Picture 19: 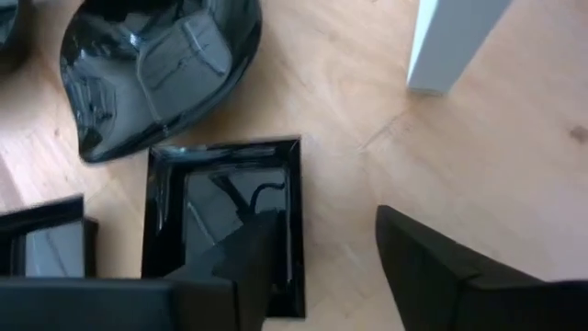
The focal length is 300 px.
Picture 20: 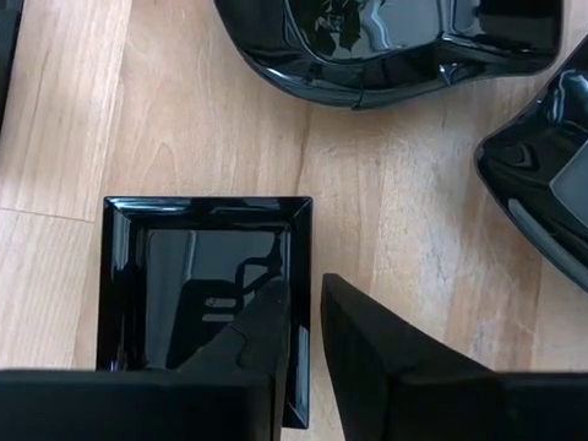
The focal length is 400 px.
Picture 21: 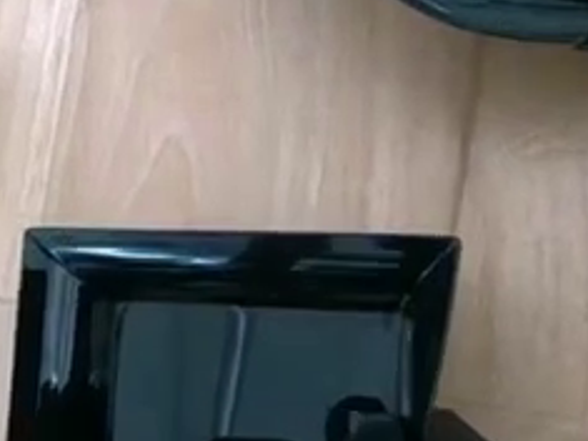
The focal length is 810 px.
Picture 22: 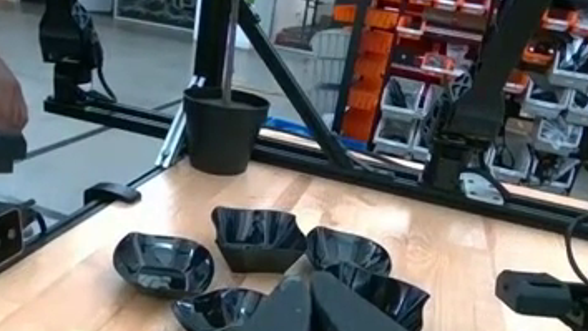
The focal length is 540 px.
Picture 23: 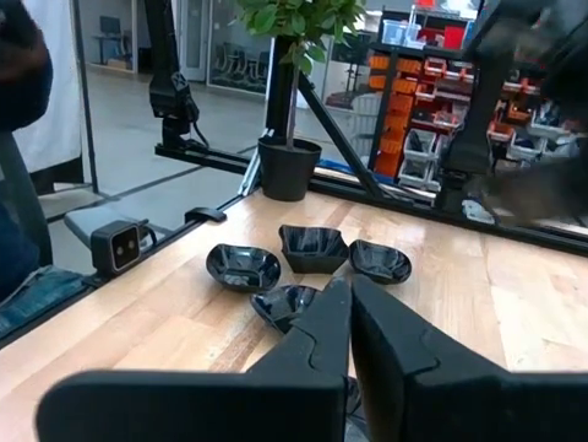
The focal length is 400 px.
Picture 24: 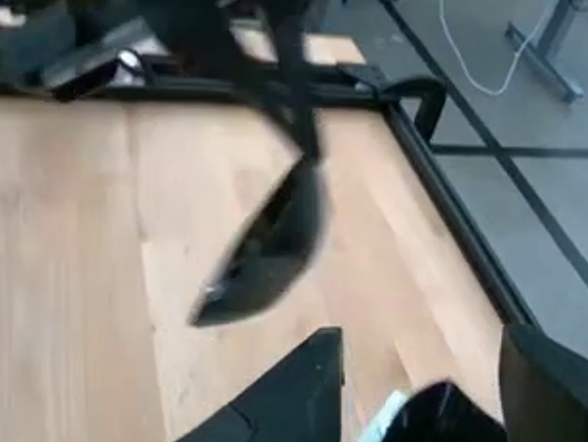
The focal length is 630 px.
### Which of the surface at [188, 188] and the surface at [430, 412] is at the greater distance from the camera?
surface at [188, 188]

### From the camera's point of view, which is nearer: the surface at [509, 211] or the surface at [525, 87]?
surface at [509, 211]

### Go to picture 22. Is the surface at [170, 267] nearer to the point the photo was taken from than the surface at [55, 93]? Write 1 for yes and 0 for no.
1

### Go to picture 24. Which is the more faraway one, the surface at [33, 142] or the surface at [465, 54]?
surface at [465, 54]

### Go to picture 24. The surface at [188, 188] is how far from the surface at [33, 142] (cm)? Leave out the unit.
15.1

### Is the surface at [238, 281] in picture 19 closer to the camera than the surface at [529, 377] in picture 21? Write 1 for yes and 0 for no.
1

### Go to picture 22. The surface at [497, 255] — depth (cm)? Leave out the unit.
64.4

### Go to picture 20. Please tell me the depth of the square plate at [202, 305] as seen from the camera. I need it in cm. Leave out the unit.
11.6

